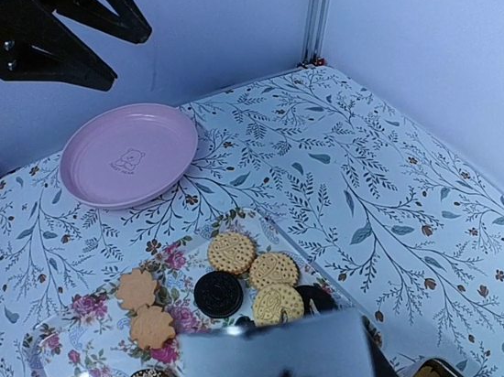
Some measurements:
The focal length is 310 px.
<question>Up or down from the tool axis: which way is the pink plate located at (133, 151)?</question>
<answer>down</answer>
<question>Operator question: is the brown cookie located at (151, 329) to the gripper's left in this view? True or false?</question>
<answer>True</answer>
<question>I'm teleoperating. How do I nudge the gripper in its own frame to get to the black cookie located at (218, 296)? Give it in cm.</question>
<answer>7.0 to the left, then 12.9 down, then 12.8 forward</answer>
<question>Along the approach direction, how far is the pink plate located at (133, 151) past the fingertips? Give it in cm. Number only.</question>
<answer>30.7</answer>
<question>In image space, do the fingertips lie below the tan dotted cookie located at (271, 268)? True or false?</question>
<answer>True</answer>
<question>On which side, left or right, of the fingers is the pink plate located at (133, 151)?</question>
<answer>left</answer>
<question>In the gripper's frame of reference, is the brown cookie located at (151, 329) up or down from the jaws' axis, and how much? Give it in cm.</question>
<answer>13.7 down</answer>
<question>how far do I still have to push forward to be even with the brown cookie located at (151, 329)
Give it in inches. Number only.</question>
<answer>3.4</answer>
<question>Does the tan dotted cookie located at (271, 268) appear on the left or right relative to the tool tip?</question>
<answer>left</answer>
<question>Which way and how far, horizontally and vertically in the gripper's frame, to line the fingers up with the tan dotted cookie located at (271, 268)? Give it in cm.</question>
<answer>2.3 to the left, then 12.4 down</answer>
